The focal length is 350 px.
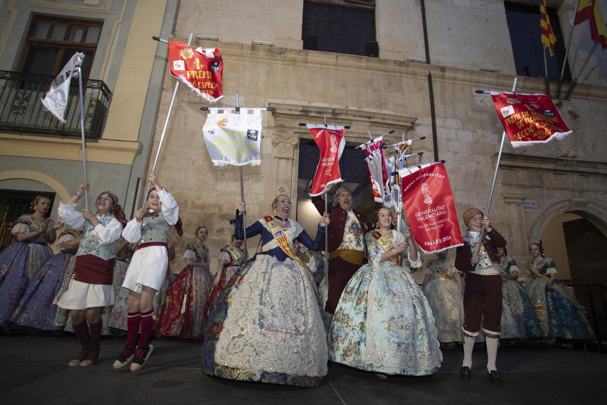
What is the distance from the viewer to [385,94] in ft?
30.4

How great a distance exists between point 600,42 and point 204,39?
11086 millimetres

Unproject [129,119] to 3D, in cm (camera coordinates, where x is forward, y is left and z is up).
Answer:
(818, 412, 196)

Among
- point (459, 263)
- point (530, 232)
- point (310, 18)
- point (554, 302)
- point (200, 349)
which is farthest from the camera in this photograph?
point (310, 18)

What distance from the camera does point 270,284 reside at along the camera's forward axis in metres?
3.18

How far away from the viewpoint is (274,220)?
12.8ft

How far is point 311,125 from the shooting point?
5145 mm

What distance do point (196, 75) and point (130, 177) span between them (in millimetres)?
3341

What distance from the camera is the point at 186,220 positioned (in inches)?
304

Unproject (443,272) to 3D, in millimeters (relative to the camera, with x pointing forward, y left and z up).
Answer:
(6188, -2506, -1263)

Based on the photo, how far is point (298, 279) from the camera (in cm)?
337

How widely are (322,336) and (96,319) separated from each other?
7.67 feet

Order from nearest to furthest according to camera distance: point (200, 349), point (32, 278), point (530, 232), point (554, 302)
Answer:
point (200, 349) < point (32, 278) < point (554, 302) < point (530, 232)

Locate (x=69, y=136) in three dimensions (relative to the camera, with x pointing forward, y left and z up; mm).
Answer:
(7918, 5380, 1518)

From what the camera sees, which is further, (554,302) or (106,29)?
(106,29)

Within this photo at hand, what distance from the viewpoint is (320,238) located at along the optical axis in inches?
161

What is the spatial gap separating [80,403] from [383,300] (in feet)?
8.60

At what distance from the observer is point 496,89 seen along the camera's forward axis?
31.6 ft

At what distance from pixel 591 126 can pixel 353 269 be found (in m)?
9.69

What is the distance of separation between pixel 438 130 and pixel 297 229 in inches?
261

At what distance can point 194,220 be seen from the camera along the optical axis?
25.4 ft

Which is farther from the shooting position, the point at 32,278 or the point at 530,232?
the point at 530,232

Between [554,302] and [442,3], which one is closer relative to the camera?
[554,302]
